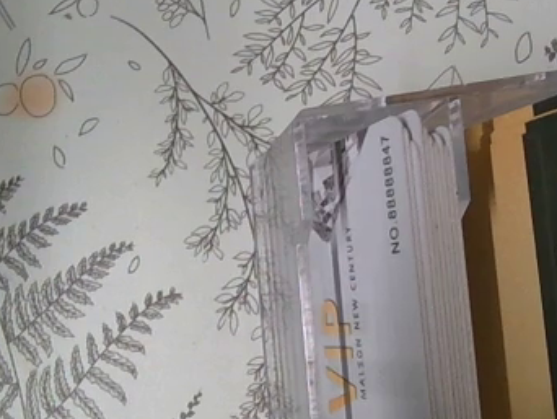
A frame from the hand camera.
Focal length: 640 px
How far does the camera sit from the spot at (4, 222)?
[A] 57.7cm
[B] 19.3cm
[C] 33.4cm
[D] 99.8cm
B
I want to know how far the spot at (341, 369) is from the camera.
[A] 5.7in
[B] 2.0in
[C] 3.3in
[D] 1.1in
A
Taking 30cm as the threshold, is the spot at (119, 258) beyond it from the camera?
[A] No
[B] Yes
A
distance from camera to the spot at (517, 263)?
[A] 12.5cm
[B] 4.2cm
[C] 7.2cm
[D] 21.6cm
A
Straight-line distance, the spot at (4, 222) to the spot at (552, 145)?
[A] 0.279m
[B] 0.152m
B
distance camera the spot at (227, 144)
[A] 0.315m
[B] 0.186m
B
